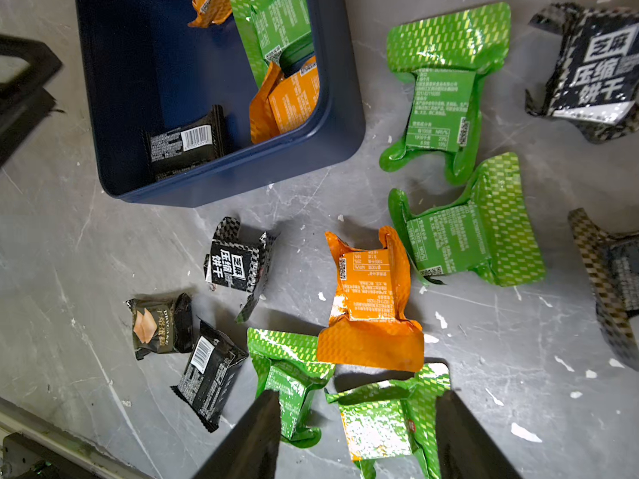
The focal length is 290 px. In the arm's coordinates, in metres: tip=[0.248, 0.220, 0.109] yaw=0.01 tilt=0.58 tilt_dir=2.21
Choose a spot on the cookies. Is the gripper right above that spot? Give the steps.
Cookies: pixel (369, 302)
Spot straight below the gripper: (406, 325)
Error right in the image ≈ -0.022 m
Error up in the image ≈ 0.013 m
Image right, in the arm's axes = (cos(yaw), sin(yaw)) = (cos(0.01), sin(0.01)) = (1.000, 0.010)
Image up, in the arm's axes = (-sin(yaw), cos(yaw)) = (-0.010, 1.000)
Move = error right · image right + error up · image up = -0.022 · (1.000, 0.010) + 0.013 · (-0.010, 1.000) = (-0.022, 0.013) m
Goal = tip + move = (0.248, 0.220) + (-0.022, 0.013) = (0.226, 0.233) m
Distance to move = √((-0.022)² + 0.013²) = 0.026 m
Lined up (within 0.02 m)? 0.026 ≥ 0.02, so no
